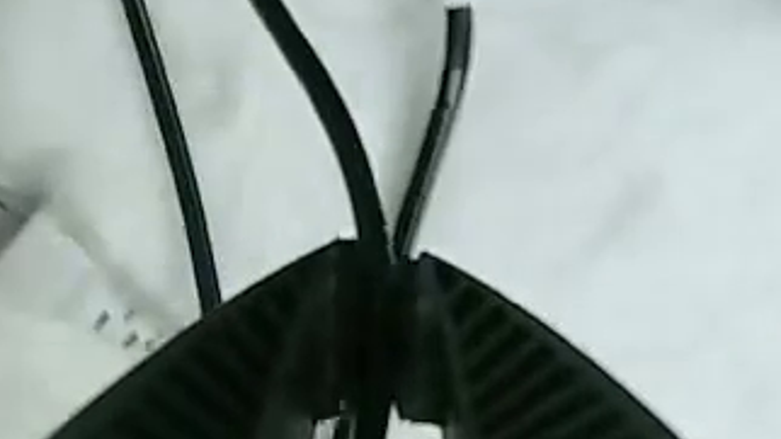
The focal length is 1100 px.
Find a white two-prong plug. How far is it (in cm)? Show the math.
Position in the image: (37, 268)
Edge pixels: (15, 310), (78, 239)
Apparent size = √((78 - 15)² + (310 - 239)²) = 95 px
Actual size ≈ 1.9 cm
Depth = focal length · actual size / apparent size = 1100 · 1.9 / 95 = 22.0 cm
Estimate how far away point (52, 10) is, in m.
0.21
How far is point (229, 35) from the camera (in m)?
0.21
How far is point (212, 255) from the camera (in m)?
0.22
